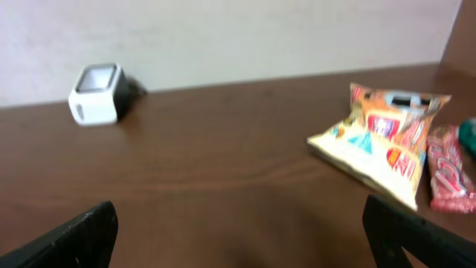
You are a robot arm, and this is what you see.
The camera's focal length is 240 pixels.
How far are the gripper fingertips from the red candy packet at [450, 179]?
Answer: The red candy packet at [450, 179] is 305 millimeters away.
Would lining up on the yellow-white snack bag at [379, 141] mean heading right? Reply YES or NO.
Answer: YES
how far forward along the gripper's pointing direction is the yellow-white snack bag at [379, 141] relative to the finger tips
Answer: Around 193 millimeters to go.
